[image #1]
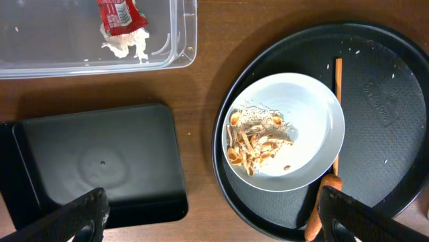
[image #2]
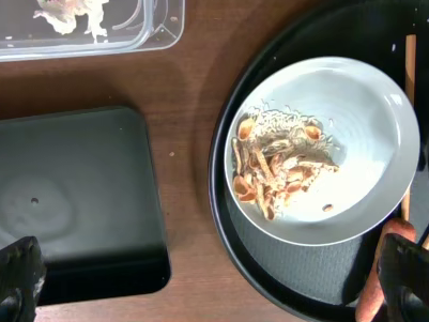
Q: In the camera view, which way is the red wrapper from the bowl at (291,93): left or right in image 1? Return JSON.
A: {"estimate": "left"}
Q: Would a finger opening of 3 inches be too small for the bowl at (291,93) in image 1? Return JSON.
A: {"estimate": true}
